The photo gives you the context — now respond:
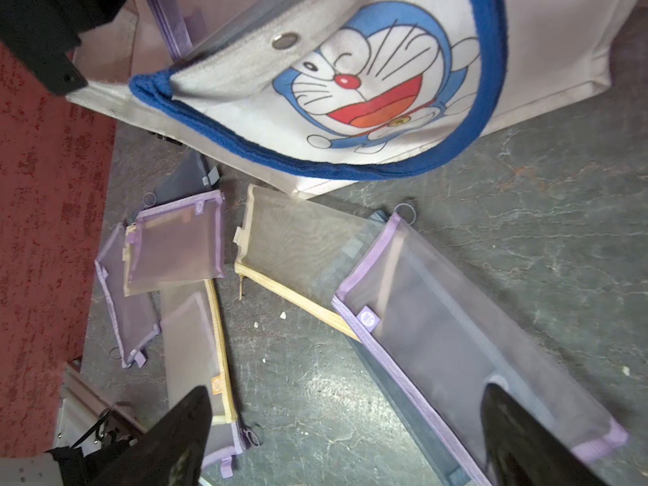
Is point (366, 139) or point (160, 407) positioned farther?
point (160, 407)

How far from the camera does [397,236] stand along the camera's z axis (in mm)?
318

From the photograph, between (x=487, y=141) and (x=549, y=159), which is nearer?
(x=549, y=159)

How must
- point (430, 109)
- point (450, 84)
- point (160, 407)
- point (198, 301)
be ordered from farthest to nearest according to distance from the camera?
point (160, 407), point (198, 301), point (430, 109), point (450, 84)

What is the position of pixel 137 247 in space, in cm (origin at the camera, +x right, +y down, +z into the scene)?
(-31.7, 0.6, 53.9)

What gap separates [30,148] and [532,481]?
0.844 m

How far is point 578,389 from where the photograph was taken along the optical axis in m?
0.231

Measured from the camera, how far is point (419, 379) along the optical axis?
0.298 m

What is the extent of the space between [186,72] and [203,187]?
0.371 metres

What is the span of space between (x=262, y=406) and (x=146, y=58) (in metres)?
0.371

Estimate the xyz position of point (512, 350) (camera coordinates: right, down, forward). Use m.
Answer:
(0.164, 0.086, 0.257)

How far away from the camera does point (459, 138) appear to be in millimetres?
198

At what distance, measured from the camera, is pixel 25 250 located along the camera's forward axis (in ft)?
2.056

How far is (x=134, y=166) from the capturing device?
2.011ft

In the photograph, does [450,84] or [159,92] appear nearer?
[159,92]

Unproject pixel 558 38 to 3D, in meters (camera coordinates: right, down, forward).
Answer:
(0.155, -0.126, 0.188)

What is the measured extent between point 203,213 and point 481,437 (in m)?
0.417

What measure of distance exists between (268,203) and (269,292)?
0.363 ft

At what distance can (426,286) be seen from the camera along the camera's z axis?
0.979 ft

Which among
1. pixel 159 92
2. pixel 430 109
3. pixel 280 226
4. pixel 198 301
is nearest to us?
pixel 159 92

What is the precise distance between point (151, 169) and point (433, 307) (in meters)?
0.548

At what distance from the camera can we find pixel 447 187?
29.3cm

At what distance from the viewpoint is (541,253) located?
0.249m
